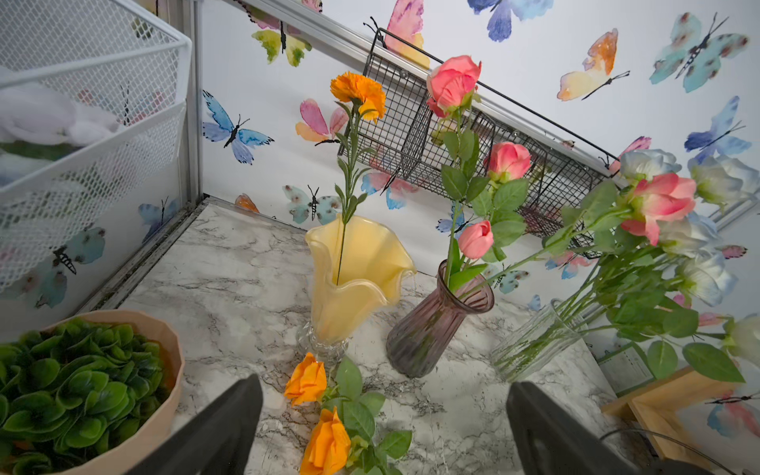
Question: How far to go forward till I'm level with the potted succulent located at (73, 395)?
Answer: 8.4 centimetres

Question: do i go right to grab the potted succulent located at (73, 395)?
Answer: no

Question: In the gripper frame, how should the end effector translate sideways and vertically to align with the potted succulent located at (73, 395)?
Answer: left by 26.3 centimetres, down by 12.2 centimetres

